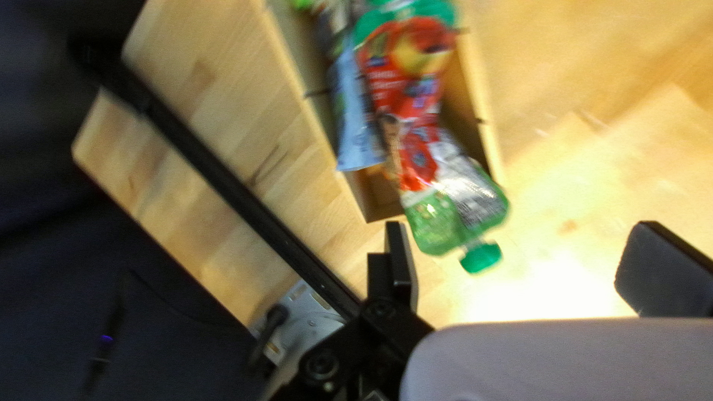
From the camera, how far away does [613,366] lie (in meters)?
0.071

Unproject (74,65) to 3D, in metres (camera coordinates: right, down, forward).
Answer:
(-0.282, -0.144, 0.392)

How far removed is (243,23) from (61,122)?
45.3 cm

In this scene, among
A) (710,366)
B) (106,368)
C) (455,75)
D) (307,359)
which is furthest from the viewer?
(106,368)

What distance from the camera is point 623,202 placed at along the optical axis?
0.333m

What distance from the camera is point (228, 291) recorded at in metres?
0.498

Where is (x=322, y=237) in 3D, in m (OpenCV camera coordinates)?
(-0.035, 0.033, 0.430)

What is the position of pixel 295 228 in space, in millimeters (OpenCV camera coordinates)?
(-66, 23, 436)

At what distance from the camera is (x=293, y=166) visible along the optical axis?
409mm

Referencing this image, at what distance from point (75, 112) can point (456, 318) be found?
2.190ft

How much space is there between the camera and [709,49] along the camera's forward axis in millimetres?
280

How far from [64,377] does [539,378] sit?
76.6 cm

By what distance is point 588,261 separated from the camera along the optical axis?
359 millimetres

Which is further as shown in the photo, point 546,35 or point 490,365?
point 546,35

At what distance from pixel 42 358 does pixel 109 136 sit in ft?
1.324

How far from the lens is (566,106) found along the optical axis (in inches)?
12.56

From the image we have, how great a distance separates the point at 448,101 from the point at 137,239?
0.785 metres

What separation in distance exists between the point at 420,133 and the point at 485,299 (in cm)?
21.7

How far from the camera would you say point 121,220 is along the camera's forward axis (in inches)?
34.25

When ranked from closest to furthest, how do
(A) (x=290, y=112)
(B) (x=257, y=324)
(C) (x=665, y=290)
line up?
(C) (x=665, y=290) < (A) (x=290, y=112) < (B) (x=257, y=324)

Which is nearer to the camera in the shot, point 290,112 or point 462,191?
point 462,191

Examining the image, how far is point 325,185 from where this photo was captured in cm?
40.6

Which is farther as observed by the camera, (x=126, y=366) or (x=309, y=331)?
(x=126, y=366)
